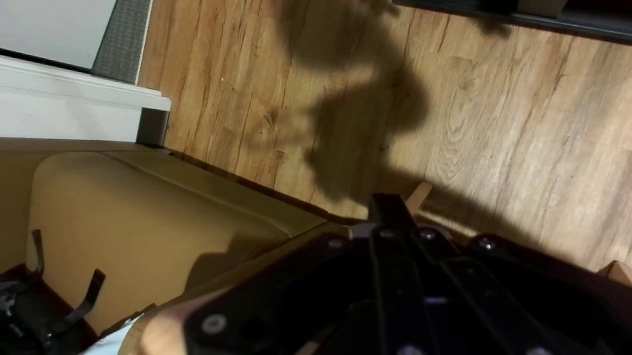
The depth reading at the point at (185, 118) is 123.7cm.
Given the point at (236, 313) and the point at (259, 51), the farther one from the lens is the point at (259, 51).
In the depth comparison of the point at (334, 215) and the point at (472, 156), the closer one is the point at (472, 156).
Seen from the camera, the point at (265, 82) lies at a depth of 111.1cm.
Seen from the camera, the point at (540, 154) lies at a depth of 85.5cm.
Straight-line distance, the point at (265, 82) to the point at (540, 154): 77.0cm.
